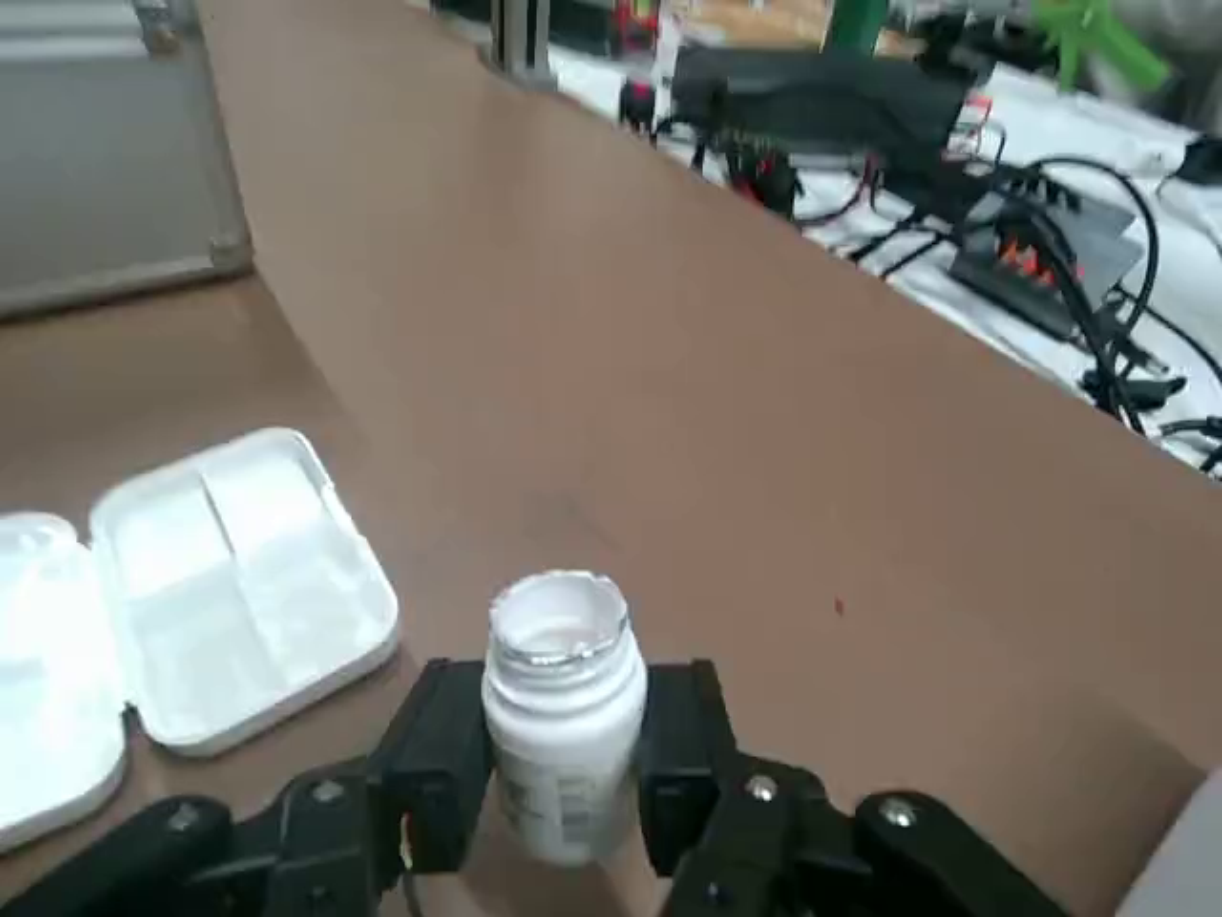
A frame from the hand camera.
estimated depth of the bottle at (562,719) = 0.117 metres.
the bottle at (562,719) width = 0.026 metres.
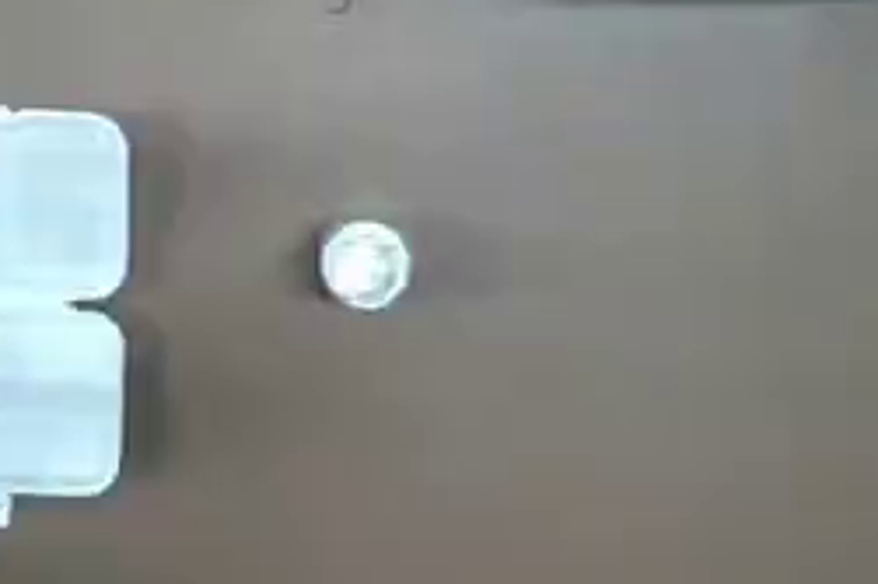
estimated depth of the bottle at (365,264) = 0.506 metres.
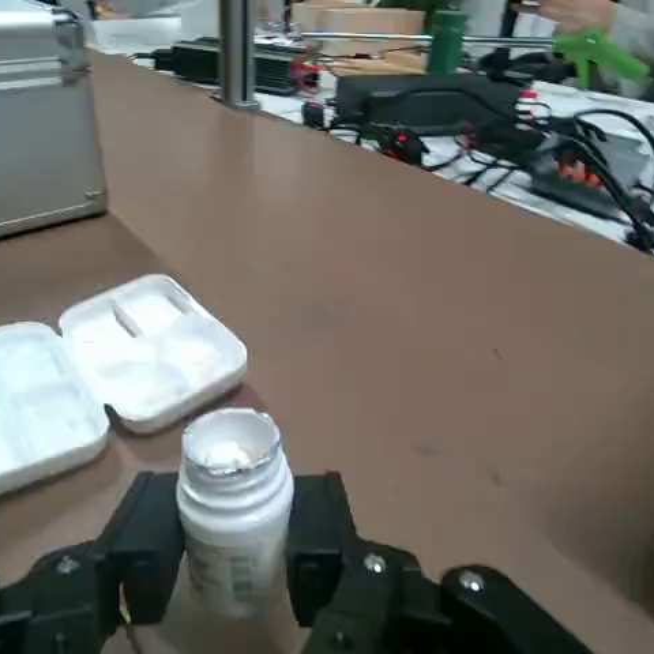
estimated depth of the pillbox at (57,388) = 0.269 metres.
